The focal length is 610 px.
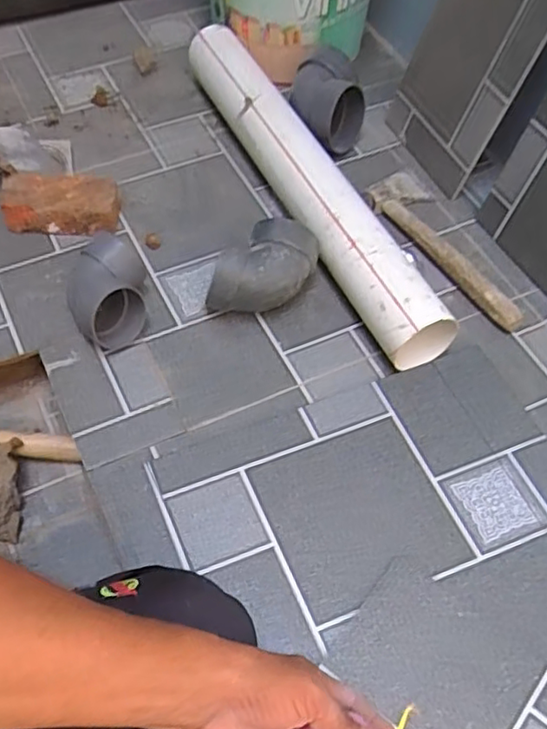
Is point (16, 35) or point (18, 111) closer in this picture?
point (18, 111)

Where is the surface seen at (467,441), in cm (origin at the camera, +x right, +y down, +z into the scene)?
(23.1, 9.5, 73.3)

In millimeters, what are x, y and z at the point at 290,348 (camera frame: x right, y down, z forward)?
(22, -16, 816)

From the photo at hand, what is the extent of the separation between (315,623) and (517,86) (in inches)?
29.54

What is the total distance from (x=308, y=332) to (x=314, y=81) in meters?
0.423

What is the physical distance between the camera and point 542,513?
682 mm

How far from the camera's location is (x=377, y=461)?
27.85 inches

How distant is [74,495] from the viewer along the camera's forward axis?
76.0 cm

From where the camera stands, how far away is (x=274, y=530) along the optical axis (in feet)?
2.151

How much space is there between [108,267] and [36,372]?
0.182m

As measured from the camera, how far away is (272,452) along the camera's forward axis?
712 mm

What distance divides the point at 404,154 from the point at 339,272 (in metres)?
0.352

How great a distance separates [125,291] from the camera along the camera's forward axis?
781 mm

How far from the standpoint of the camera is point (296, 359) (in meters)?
0.808

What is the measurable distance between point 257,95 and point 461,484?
64.9cm

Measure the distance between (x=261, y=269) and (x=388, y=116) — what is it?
0.478 m

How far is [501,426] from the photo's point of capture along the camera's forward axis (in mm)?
748

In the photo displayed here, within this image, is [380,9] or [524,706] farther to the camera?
[380,9]

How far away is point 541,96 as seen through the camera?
2.858ft

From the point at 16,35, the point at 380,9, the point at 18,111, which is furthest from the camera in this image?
the point at 380,9

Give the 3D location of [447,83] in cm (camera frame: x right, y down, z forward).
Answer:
(26.1, -41.3, 100.5)

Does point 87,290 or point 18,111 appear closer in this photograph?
point 87,290

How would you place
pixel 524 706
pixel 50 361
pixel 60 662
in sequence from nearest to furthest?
pixel 60 662 → pixel 524 706 → pixel 50 361
